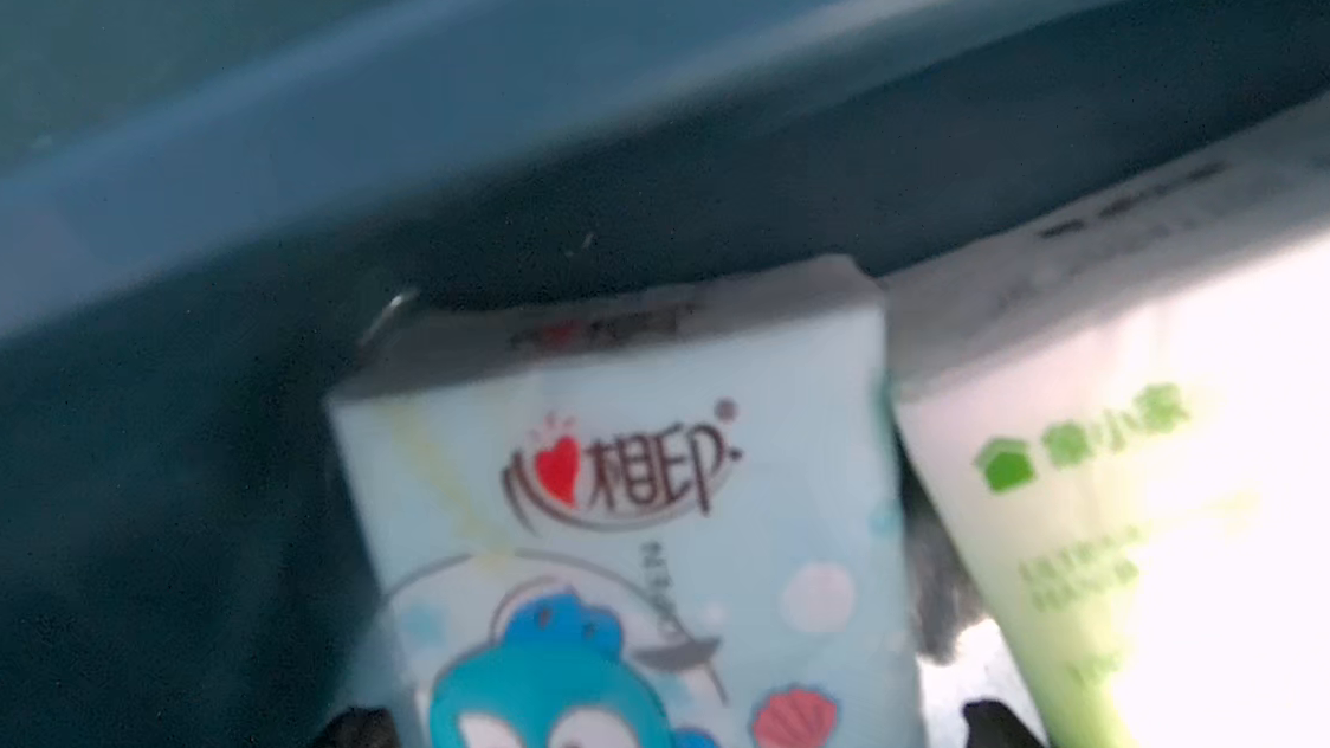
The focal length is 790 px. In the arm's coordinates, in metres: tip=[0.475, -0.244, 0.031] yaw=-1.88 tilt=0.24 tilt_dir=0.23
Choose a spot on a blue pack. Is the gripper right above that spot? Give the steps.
Blue pack: at (627, 539)
Going straight down, the gripper lands at: (680, 711)
Offset right in the image ≈ -0.005 m
Offset up in the image ≈ 0.025 m
Image right, in the arm's axes = (cos(yaw), sin(yaw)) = (cos(-1.88), sin(-1.88)) = (-0.304, -0.953)
Image up, in the arm's axes = (-sin(yaw), cos(yaw)) = (0.953, -0.304)
Move = offset right * image right + offset up * image up = -0.005 * (-0.304, -0.953) + 0.025 * (0.953, -0.304) = (0.025, -0.003) m
Goal = tip + move = (0.475, -0.244) + (0.025, -0.003) = (0.500, -0.247) m
Length of the move = sqrt(0.025^2 + (-0.003)^2) = 0.025 m
Lined up (within 0.02 m)? 0.025 >= 0.02, so no
